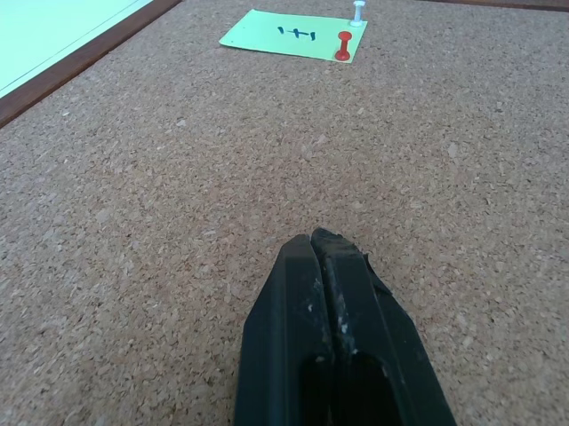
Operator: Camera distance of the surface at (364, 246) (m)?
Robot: Somewhere near 0.107 meters.
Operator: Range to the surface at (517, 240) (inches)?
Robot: Depth: 4.2 inches.
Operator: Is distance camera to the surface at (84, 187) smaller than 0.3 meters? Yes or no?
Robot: yes
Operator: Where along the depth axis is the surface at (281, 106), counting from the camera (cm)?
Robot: 15.4 centimeters from the camera.
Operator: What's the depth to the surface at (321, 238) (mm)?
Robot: It's about 97 millimeters away.
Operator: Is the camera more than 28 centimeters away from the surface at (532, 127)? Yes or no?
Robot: no
